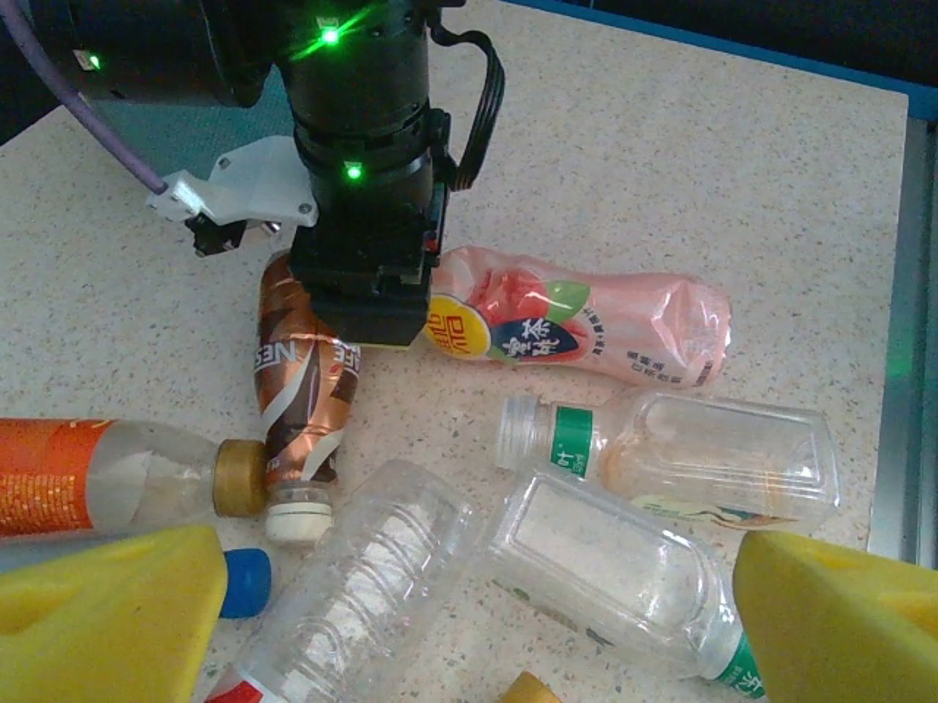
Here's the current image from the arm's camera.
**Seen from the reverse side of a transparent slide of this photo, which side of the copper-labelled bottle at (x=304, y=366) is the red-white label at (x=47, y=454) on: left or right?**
right

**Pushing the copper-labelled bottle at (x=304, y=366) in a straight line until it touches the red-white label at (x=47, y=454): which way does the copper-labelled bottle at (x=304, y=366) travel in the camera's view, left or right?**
left

